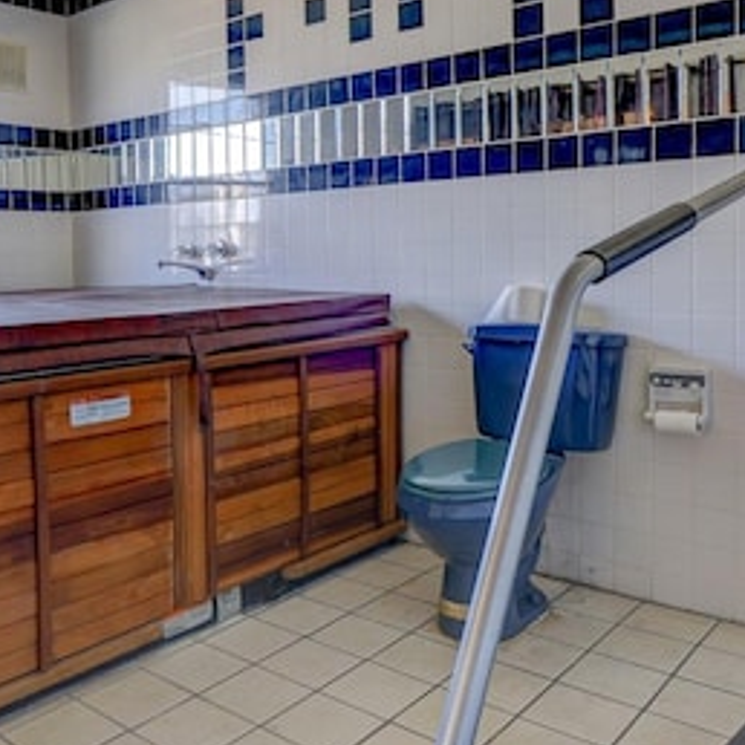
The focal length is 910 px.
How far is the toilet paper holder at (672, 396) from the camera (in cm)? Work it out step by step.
Opposite edges: (675, 366), (675, 434)
Real size ~ 21.2 cm
Size in the image = 434 - 366 = 68 px
Depth = focal length * real size / size in the image = 910 * 21.2 / 68 = 283.7 cm
